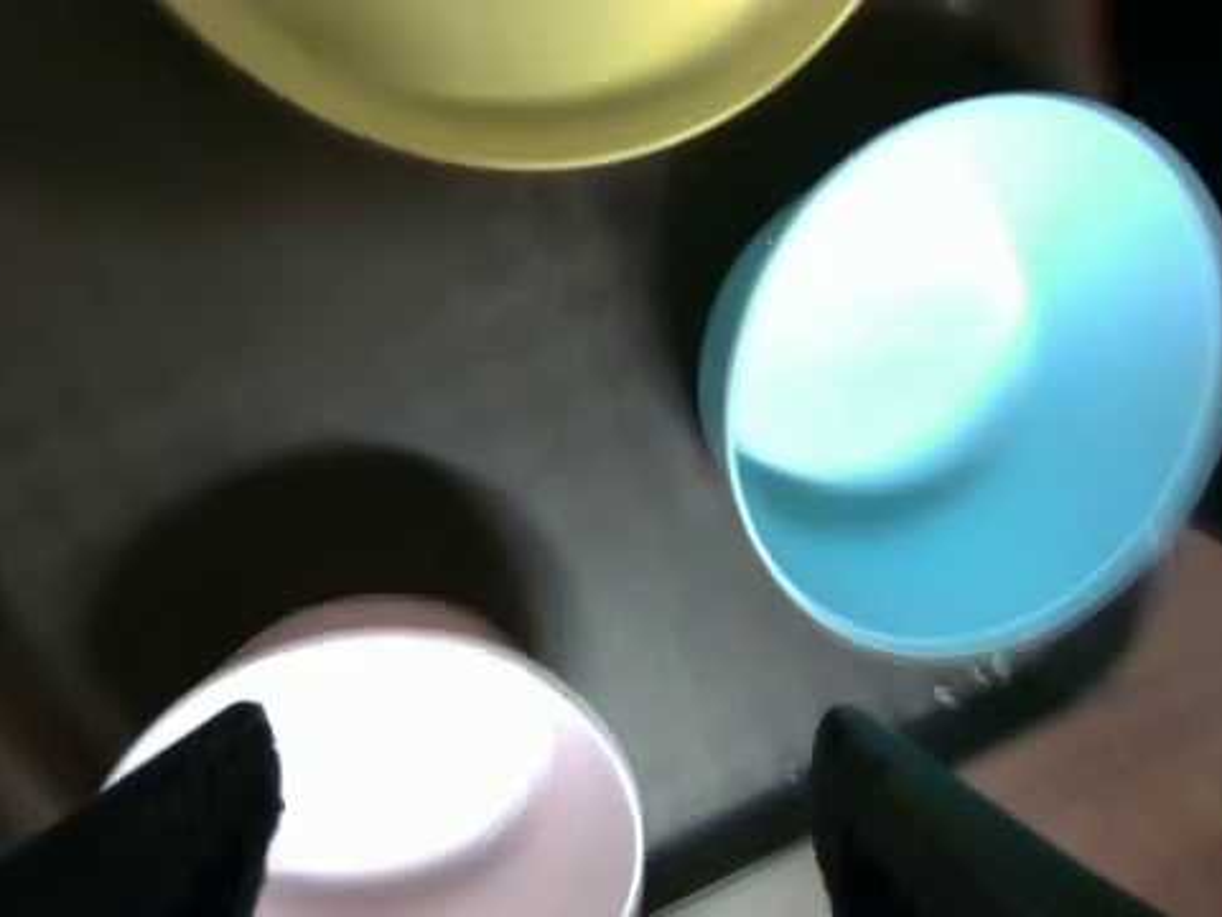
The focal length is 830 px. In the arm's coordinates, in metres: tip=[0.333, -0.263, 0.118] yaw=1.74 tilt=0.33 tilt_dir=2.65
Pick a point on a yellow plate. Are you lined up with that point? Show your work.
Yellow plate: at (512, 85)
Where the gripper would land: (434, 500)
Gap right in the picture: about 0.018 m
Gap up in the picture: about 0.097 m
Picture right, in the arm's axes = (cos(yaw), sin(yaw)) = (cos(1.74), sin(1.74)) = (-0.168, 0.986)
Picture up, in the arm's axes = (-sin(yaw), cos(yaw)) = (-0.986, -0.168)
Move = gap right * picture right + gap up * picture up = 0.018 * (-0.168, 0.986) + 0.097 * (-0.986, -0.168) = (-0.099, 0.001) m
New position = tip + move = (0.333, -0.263) + (-0.099, 0.001) = (0.234, -0.262) m
Length of the move = sqrt((-0.099)^2 + 0.001^2) = 0.099 m
Lined up (within 0.02 m)? 0.099 >= 0.02, so no
